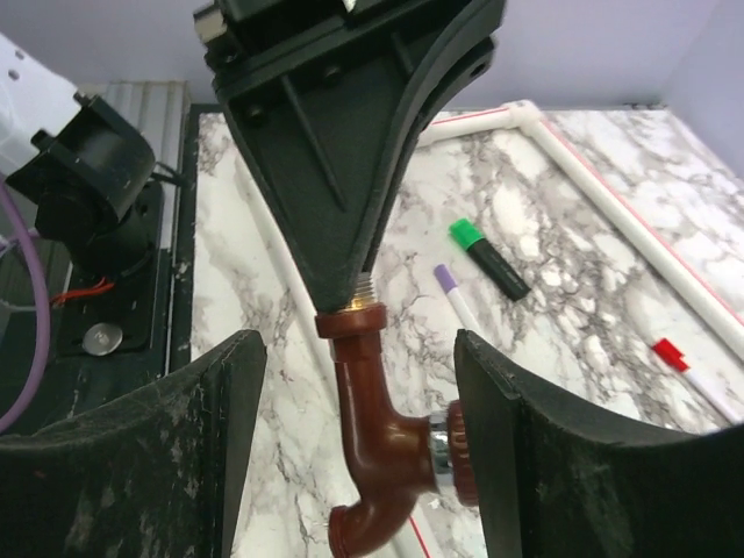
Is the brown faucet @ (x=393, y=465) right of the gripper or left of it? right
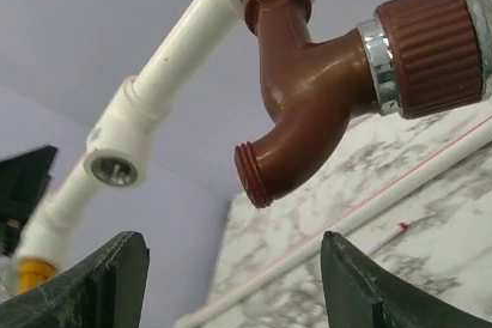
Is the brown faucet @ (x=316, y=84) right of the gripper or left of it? right
